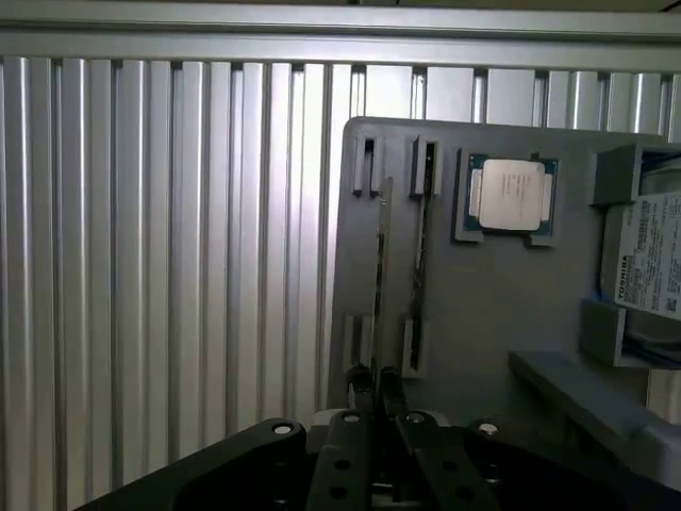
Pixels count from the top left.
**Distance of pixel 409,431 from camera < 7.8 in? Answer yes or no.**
Yes.

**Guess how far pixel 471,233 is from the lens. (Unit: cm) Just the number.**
25.4

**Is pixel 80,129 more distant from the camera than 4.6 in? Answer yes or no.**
Yes.

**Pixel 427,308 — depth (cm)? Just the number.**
26.8

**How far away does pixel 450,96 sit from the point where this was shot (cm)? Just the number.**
26.8

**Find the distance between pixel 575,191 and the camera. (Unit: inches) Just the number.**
10.3

